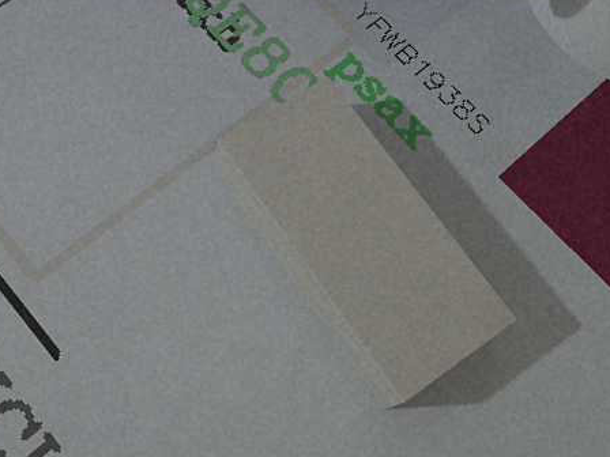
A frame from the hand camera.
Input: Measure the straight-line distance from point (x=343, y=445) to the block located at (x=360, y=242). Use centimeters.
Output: 5.1
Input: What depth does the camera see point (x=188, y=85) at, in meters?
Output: 0.225
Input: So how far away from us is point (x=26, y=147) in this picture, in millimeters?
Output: 211
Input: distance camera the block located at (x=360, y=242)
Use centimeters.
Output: 19.8
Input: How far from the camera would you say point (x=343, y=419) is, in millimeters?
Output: 203
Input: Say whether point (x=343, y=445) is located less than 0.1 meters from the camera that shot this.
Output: No.
